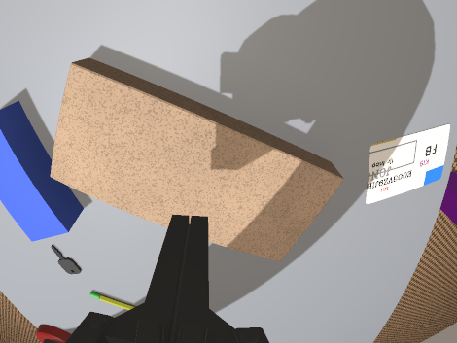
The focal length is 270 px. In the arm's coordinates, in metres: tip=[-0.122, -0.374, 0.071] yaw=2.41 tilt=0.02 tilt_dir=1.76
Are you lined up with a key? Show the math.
Key: at (67, 262)
Going straight down, the gripper lands at: (196, 177)
Gap right in the picture ≈ -0.130 m
Gap up in the picture ≈ -0.120 m
Picture right, in the arm's axes = (cos(yaw), sin(yaw)) = (cos(2.41), sin(2.41)) = (-0.744, 0.668)
Picture up, in the arm's axes = (-sin(yaw), cos(yaw)) = (-0.668, -0.744)
Move = gap right × picture right + gap up × picture up = -0.130 × (-0.744, 0.668) + (-0.120) × (-0.668, -0.744) = (0.177, 0.002) m
Goal = tip + move = (-0.122, -0.374) + (0.177, 0.002) = (0.055, -0.372) m
Distance to move = √(0.177² + 0.002²) = 0.177 m
Lined up (within 0.02 m)? 0.177 ≥ 0.02, so no
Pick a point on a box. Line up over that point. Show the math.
Box: at (185, 161)
Going straight down, the gripper lands at: (196, 177)
Gap right in the picture ≈ -0.006 m
Gap up in the picture ≈ 0.010 m
Picture right, in the arm's axes = (cos(yaw), sin(yaw)) = (cos(2.41), sin(2.41)) = (-0.744, 0.668)
Picture up, in the arm's axes = (-sin(yaw), cos(yaw)) = (-0.668, -0.744)
Move = gap right × picture right + gap up × picture up = -0.006 × (-0.744, 0.668) + 0.010 × (-0.668, -0.744) = (-0.002, -0.011) m
Goal = tip + move = (-0.122, -0.374) + (-0.002, -0.011) = (-0.124, -0.385) m
Distance to move = √((-0.002)² + (-0.011)²) = 0.011 m
Already lined up (within 0.02 m)? 0.011 < 0.02, so yes
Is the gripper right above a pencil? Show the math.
Pencil: at (111, 300)
Going straight down, the gripper lands at: (196, 177)
Gap right in the picture ≈ -0.095 m
Gap up in the picture ≈ -0.174 m
Picture right, in the arm's axes = (cos(yaw), sin(yaw)) = (cos(2.41), sin(2.41)) = (-0.744, 0.668)
Picture up, in the arm's axes = (-sin(yaw), cos(yaw)) = (-0.668, -0.744)
Move = gap right × picture right + gap up × picture up = -0.095 × (-0.744, 0.668) + (-0.174) × (-0.668, -0.744) = (0.187, 0.066) m
Goal = tip + move = (-0.122, -0.374) + (0.187, 0.066) = (0.065, -0.308) m
Distance to move = √(0.187² + 0.066²) = 0.198 m
Lined up (within 0.02 m)? 0.198 ≥ 0.02, so no
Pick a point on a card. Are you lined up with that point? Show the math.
Card: at (405, 162)
Going straight down, the gripper lands at: (196, 177)
Gap right in the picture ≈ 0.160 m
Gap up in the picture ≈ -0.003 m
Picture right, in the arm's axes = (cos(yaw), sin(yaw)) = (cos(2.41), sin(2.41)) = (-0.744, 0.668)
Picture up, in the arm's axes = (-sin(yaw), cos(yaw)) = (-0.668, -0.744)
Move = gap right × picture right + gap up × picture up = 0.160 × (-0.744, 0.668) + (-0.003) × (-0.668, -0.744) = (-0.117, 0.109) m
Goal = tip + move = (-0.122, -0.374) + (-0.117, 0.109) = (-0.239, -0.265) m
Distance to move = √((-0.117)² + 0.109²) = 0.160 m
Lined up (within 0.02 m)? 0.160 ≥ 0.02, so no
